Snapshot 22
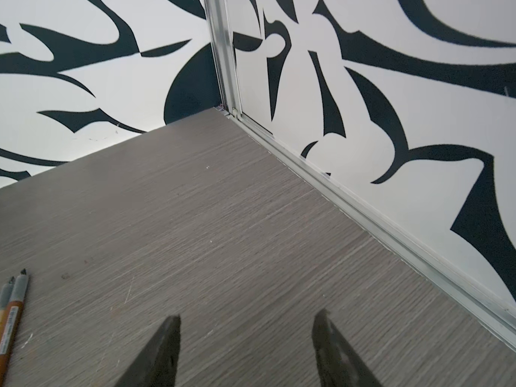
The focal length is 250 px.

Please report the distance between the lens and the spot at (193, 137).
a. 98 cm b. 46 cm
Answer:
b
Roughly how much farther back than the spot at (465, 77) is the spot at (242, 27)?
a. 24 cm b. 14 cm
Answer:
a
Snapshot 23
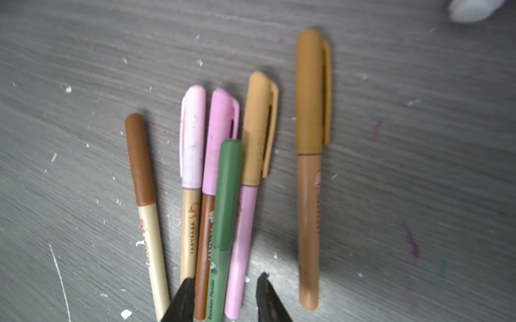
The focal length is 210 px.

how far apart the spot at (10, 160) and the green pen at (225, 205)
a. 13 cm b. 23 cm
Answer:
b
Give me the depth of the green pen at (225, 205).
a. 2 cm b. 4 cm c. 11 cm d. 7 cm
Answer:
c
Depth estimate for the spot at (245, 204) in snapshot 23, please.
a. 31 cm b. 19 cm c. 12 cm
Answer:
c
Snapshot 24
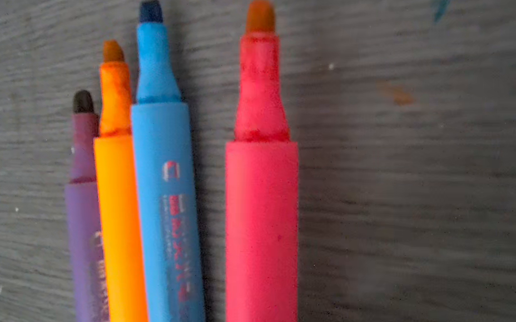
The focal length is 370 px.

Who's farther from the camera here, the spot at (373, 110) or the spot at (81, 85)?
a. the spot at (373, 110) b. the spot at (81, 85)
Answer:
b
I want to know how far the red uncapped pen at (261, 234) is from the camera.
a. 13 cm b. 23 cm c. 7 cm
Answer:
c
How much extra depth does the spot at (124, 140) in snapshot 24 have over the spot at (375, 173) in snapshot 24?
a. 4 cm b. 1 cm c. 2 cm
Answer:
c
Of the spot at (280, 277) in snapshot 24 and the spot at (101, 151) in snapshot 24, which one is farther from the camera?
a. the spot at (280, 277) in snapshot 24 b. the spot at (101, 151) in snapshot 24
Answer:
b
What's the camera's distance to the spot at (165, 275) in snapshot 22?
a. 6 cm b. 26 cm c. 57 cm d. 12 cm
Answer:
b
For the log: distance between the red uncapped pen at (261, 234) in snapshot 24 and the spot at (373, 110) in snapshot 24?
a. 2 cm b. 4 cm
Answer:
b
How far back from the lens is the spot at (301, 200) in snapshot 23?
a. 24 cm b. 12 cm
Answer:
b
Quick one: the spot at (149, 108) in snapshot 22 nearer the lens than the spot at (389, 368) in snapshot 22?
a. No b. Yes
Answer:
a
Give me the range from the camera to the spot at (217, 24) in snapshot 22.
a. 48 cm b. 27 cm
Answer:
a
